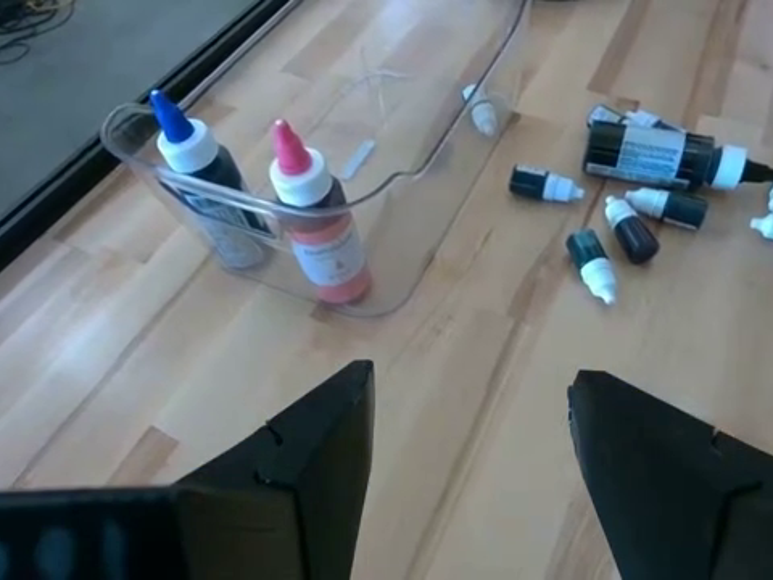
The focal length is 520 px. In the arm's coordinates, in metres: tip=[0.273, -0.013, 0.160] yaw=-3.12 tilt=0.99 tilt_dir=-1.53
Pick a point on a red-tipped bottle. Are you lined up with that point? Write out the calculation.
Red-tipped bottle: at (326, 240)
Where the gripper would land if it went straight down: (461, 547)
Gap right in the picture ~ -0.066 m
Gap up in the picture ~ 0.133 m
Picture right, in the arm's axes = (cos(yaw), sin(yaw)) = (cos(-3.12), sin(-3.12)) = (-1.000, -0.022)
Picture up, in the arm's axes = (-sin(yaw), cos(yaw)) = (0.022, -1.000)
Move = gap right * picture right + gap up * picture up = -0.066 * (-1.000, -0.022) + 0.133 * (0.022, -1.000) = (0.069, -0.132) m
Goal = tip + move = (0.273, -0.013) + (0.069, -0.132) = (0.342, -0.145) m
Distance to move = sqrt(0.069**2 + (-0.132)**2) = 0.149 m
Lined up (within 0.02 m)? 0.149 >= 0.02, so no
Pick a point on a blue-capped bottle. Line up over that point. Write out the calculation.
Blue-capped bottle: at (197, 158)
Where the gripper would land if it went straight down: (461, 547)
Gap right in the picture ~ -0.133 m
Gap up in the picture ~ 0.168 m
Picture right, in the arm's axes = (cos(yaw), sin(yaw)) = (cos(-3.12), sin(-3.12)) = (-1.000, -0.022)
Picture up, in the arm's axes = (-sin(yaw), cos(yaw)) = (0.022, -1.000)
Move = gap right * picture right + gap up * picture up = -0.133 * (-1.000, -0.022) + 0.168 * (0.022, -1.000) = (0.137, -0.165) m
Goal = tip + move = (0.273, -0.013) + (0.137, -0.165) = (0.410, -0.178) m
Distance to move = sqrt(0.137**2 + (-0.165)**2) = 0.214 m
Lined up already (within 0.02 m)? 0.214 >= 0.02, so no
